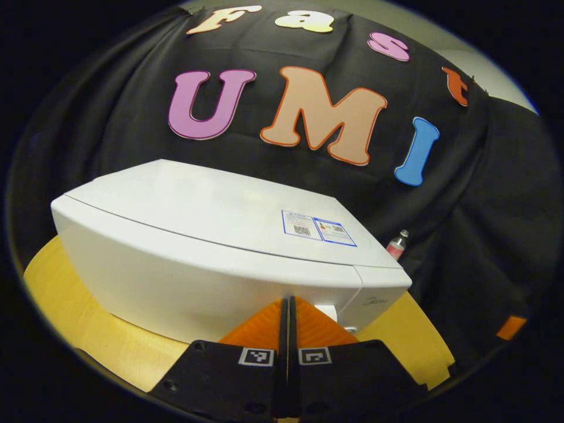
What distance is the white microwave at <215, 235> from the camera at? 137 millimetres.
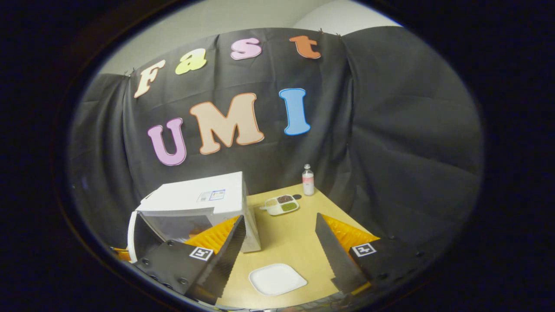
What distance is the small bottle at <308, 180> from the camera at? 689 millimetres.
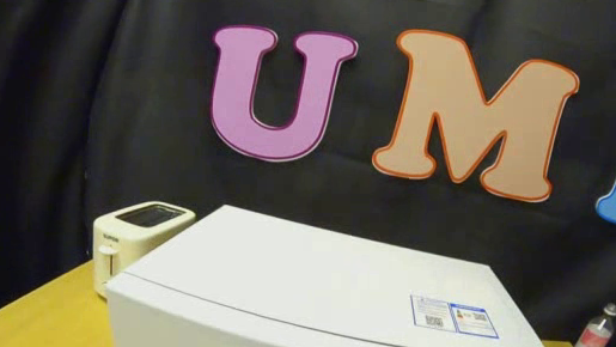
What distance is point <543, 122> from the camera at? 584 millimetres.
